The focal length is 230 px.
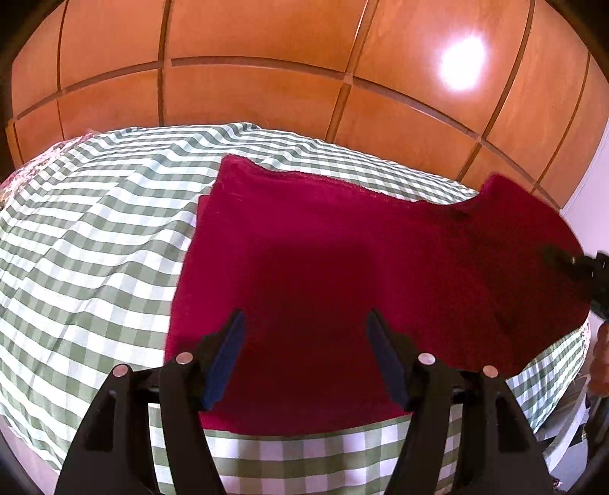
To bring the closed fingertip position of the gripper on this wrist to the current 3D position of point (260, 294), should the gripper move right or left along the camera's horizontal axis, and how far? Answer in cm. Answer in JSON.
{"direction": "left", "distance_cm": 3.3}

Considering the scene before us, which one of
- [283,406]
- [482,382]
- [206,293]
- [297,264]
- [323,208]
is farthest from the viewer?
[323,208]

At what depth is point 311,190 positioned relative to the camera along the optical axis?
24.8 centimetres

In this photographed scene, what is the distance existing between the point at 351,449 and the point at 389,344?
0.106 metres

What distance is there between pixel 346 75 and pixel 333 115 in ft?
0.322

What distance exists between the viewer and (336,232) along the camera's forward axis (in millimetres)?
230

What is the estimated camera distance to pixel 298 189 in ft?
0.805

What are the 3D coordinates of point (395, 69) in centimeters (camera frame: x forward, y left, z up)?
(34.5, -18.9, 38.9)

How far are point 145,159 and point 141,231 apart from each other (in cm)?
15.6

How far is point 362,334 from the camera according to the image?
17.3cm

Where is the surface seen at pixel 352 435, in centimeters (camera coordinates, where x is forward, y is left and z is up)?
(13.0, -3.4, -12.6)

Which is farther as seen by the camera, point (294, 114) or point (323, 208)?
point (294, 114)

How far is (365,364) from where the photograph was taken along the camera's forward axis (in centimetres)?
15.8

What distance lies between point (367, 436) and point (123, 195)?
34.8 centimetres

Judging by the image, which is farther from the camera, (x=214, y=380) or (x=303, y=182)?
(x=303, y=182)

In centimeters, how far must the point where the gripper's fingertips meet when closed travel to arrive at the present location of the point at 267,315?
4.8

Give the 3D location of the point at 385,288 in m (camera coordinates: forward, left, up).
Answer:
(0.204, -0.074, -0.028)

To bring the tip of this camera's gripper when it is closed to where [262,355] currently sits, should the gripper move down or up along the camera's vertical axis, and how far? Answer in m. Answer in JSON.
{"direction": "down", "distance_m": 0.033}

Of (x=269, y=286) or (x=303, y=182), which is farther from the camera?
(x=303, y=182)

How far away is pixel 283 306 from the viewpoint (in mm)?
176

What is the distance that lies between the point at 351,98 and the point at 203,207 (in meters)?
0.393

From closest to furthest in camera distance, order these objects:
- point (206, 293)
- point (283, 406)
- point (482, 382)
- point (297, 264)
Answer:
point (482, 382) → point (283, 406) → point (206, 293) → point (297, 264)

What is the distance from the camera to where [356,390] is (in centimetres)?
14.6

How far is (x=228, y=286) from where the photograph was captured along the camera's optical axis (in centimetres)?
17.3

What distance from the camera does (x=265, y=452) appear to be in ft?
0.367

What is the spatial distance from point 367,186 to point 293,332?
25.6cm

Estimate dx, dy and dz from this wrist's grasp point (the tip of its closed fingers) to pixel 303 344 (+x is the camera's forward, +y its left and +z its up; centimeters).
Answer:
(3.1, 0.0, -2.8)
